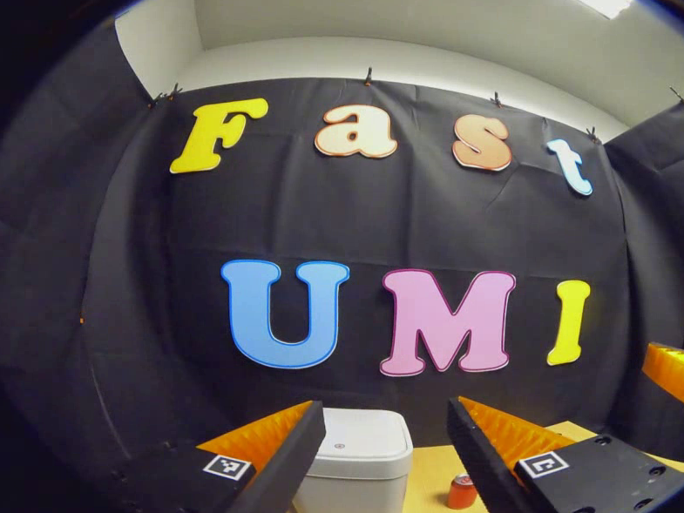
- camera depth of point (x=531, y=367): 62 cm
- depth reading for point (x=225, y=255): 70 cm
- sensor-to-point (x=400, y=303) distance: 66 cm
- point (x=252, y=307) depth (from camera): 68 cm
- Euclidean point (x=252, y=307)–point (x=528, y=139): 103 cm
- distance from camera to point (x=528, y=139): 71 cm
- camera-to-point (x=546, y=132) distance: 71 cm
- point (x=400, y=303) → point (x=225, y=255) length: 48 cm
